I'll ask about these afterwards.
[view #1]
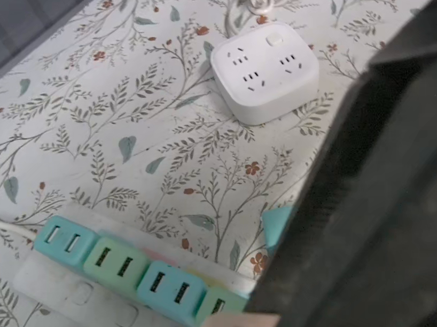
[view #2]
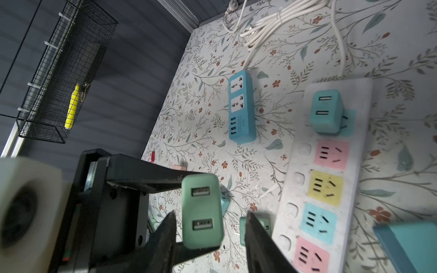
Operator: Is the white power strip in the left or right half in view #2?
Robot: Right.
